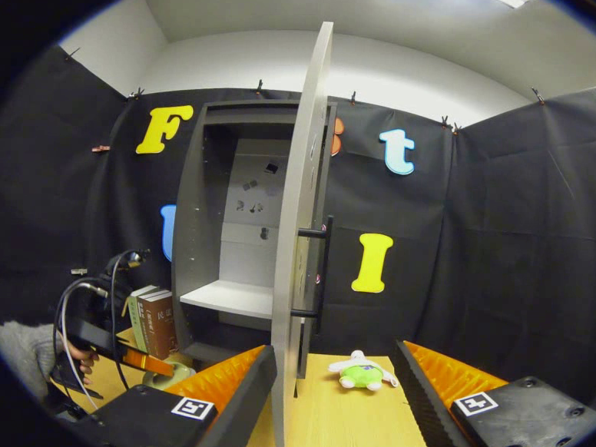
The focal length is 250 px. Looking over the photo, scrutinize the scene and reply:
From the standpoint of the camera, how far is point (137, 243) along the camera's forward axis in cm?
91.8

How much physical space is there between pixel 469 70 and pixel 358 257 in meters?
1.810

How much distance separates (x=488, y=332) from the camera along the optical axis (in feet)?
2.144

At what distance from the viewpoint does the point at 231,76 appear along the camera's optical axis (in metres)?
1.160

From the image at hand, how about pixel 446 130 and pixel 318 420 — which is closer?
pixel 318 420

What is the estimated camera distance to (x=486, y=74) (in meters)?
1.179

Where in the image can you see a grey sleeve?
(27,352)

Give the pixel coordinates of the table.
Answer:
(331, 429)

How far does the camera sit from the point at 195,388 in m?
0.085

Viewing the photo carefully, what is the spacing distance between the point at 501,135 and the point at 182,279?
1.310 metres

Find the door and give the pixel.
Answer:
(294, 262)

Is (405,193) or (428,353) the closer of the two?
(428,353)

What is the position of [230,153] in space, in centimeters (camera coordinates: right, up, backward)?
(-24.2, 27.5, -81.3)

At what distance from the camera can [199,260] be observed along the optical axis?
69.6 centimetres

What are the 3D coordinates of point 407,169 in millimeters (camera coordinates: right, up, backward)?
(498, 292, -1037)

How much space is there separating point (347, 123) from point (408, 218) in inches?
22.85

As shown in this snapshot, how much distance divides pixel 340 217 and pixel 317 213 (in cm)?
51.1

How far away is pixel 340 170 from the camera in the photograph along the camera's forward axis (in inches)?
41.30

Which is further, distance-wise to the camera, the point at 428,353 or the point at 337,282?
the point at 337,282

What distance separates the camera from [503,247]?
2.243 feet
